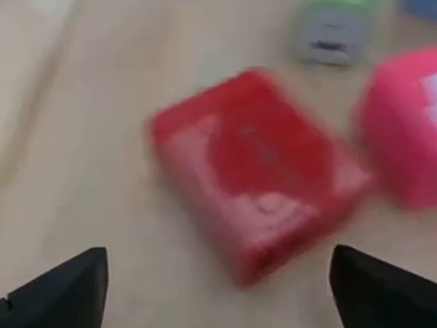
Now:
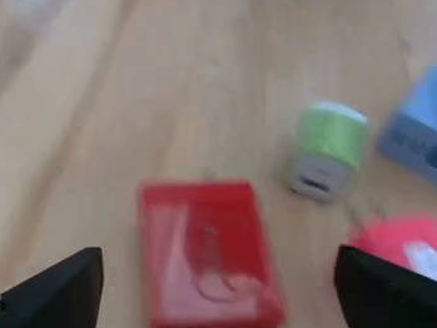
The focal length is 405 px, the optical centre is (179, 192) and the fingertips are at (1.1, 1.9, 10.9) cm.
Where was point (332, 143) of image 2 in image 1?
out of view
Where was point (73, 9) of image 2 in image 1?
out of view
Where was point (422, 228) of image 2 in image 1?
out of view
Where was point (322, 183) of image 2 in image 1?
[337, 43]
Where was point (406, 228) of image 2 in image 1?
[431, 59]
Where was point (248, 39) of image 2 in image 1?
out of view
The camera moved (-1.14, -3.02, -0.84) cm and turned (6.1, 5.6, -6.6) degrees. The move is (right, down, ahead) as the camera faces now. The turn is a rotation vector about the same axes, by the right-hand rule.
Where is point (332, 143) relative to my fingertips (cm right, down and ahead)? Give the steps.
Match in image 1: out of view, so can't triangulate
Depth by eye: about 16.8 cm
Right of the camera = (x - centre x) * depth / focal length = (332 - 179) * 16.8 / 405 = 6.3 cm
Down from the camera = (y - centre y) * depth / focal length = (143 - 192) * 16.8 / 405 = -2.0 cm
Offset = (right, down, depth) - fingertips = (6.3, -2.0, 16.8) - (1.1, 1.9, 10.9) = (5.2, -3.9, 5.9) cm
Is that point where the fingertips would close? no
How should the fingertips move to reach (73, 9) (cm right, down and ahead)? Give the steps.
Match in image 1: out of view, so can't triangulate
Depth by eye: about 26.6 cm
Right of the camera = (x - centre x) * depth / focal length = (73 - 179) * 26.6 / 405 = -7.0 cm
Down from the camera = (y - centre y) * depth / focal length = (9 - 192) * 26.6 / 405 = -12.0 cm
Offset = (right, down, depth) - fingertips = (-7.0, -12.0, 26.6) - (1.1, 1.9, 10.9) = (-8.1, -13.9, 15.7) cm
Is that point where the fingertips would close? no
